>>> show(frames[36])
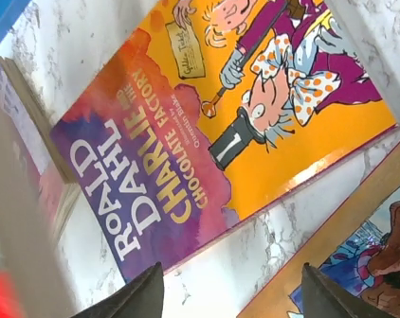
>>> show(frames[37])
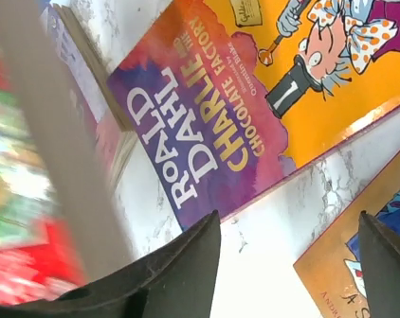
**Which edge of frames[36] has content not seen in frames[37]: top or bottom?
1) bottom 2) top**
2

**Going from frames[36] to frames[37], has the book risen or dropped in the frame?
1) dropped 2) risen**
2

